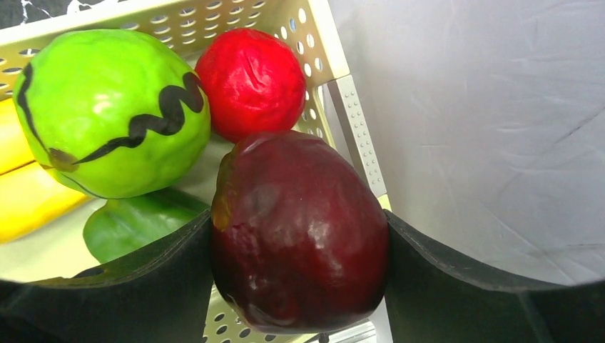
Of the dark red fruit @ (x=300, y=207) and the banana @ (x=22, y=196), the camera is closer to the dark red fruit.
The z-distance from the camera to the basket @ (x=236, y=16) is 18.9 centimetres.
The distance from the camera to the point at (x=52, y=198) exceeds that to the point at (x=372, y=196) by 5.7 centimetres.
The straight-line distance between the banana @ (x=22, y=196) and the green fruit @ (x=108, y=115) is 10.1 centimetres.
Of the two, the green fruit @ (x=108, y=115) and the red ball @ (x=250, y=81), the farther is the red ball.
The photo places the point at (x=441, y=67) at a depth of 15.6 centimetres.
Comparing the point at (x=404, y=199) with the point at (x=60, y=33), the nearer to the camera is the point at (x=60, y=33).
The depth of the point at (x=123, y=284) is 6.4 centimetres.
